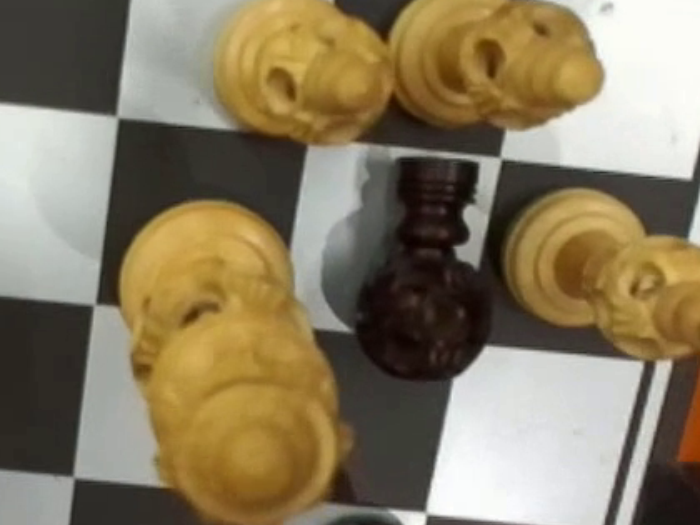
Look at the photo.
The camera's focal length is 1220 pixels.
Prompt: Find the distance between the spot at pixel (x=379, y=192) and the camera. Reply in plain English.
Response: Seen from the camera, the spot at pixel (x=379, y=192) lies at a depth of 26.0 centimeters.

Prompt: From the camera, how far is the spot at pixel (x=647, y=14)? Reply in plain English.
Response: The distance from the camera to the spot at pixel (x=647, y=14) is 26.4 centimeters.

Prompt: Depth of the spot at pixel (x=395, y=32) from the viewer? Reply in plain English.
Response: The distance from the camera to the spot at pixel (x=395, y=32) is 24.9 centimeters.

